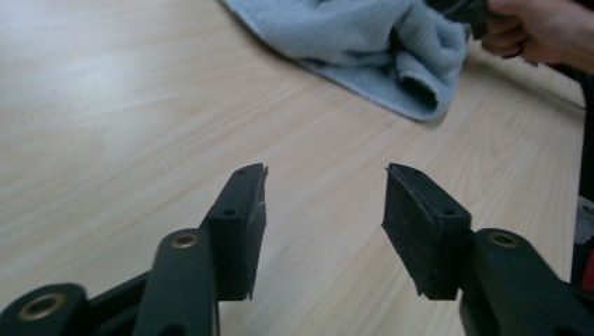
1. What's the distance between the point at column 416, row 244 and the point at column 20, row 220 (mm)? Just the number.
162
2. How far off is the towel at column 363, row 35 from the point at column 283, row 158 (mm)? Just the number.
149
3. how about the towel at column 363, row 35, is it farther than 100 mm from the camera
yes
